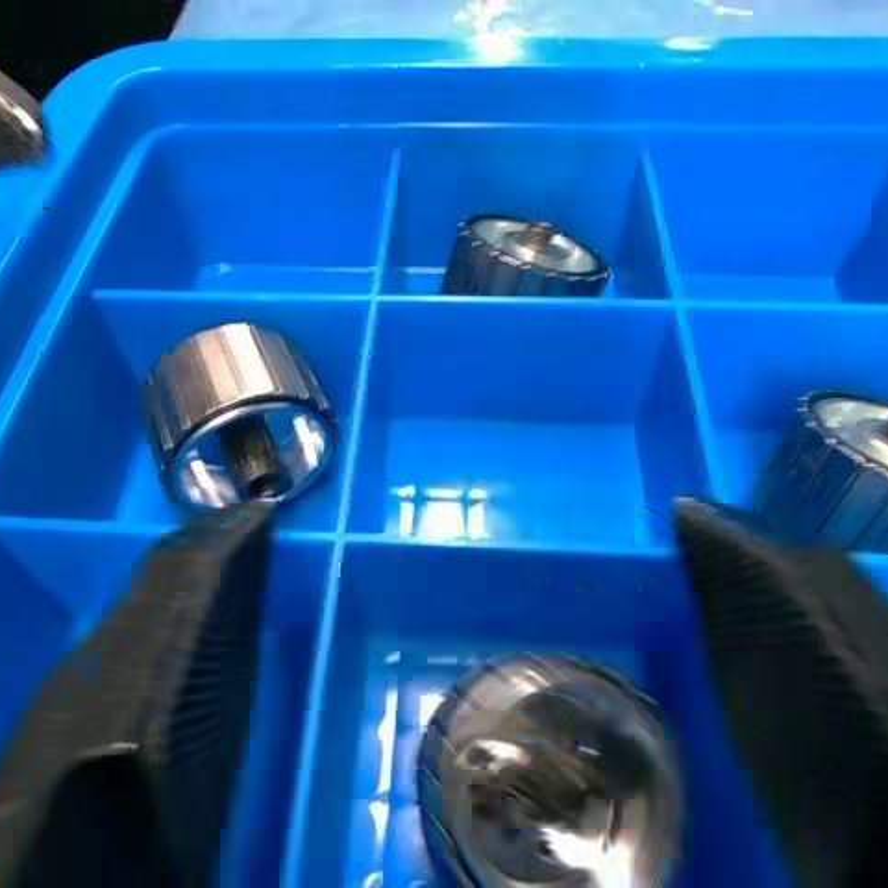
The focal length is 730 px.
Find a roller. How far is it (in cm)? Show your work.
Position in the image: (546, 766)
Edges: (417, 770), (679, 770)
Size in the image = 679 − 417 = 262 px
Physical size ≈ 3.5 cm
Distance = focal length × physical size ÷ size in the image = 730 × 3.5 ÷ 262 = 9.8 cm
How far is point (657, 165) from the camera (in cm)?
15.5
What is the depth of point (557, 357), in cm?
14.3
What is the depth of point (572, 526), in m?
0.145
